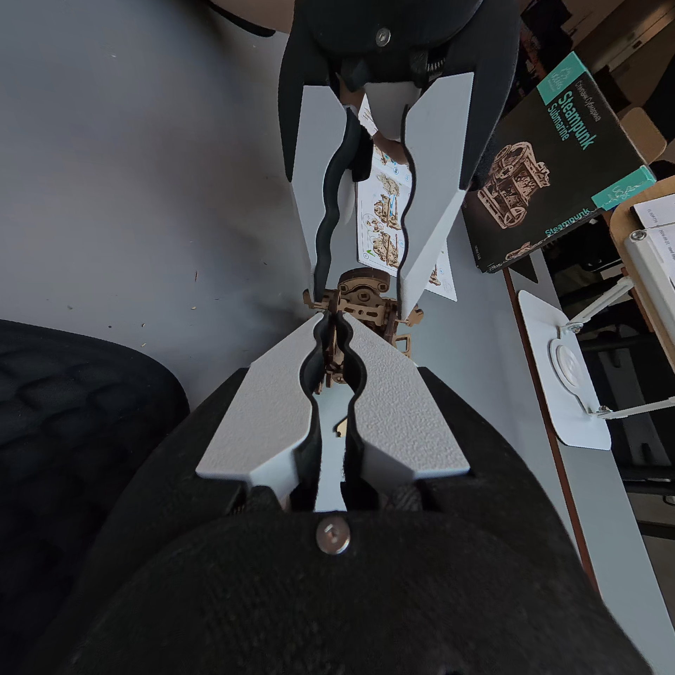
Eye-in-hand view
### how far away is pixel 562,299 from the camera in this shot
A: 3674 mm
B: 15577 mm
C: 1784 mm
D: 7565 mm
C

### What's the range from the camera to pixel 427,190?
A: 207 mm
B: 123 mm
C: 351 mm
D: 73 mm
B

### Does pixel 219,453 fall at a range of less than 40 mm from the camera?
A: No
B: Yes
A

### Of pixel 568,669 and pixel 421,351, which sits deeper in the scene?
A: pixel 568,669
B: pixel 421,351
B

